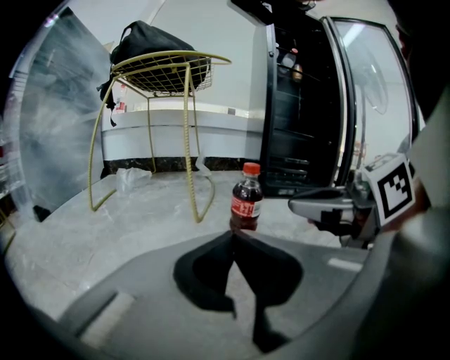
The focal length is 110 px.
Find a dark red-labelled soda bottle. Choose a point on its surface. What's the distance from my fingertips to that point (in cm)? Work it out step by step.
Where the fingertips would meet: pixel (236, 226), depth: about 11.0 cm
Dark red-labelled soda bottle: pixel (247, 193), depth: about 18.4 cm
Forward = object depth - fingertip depth = 18.4 - 11.0 = 7.4 cm
Right of the fingertips: about 2.5 cm
Down from the fingertips: about -2.6 cm
Straight-line distance = sqrt(forward^2 + right^2 + down^2) = sqrt(7.4^2 + 2.5^2 + (-2.6)^2) = 8.2 cm
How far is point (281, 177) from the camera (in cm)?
43.8
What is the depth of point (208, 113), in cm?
59.6
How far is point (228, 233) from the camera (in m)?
0.098
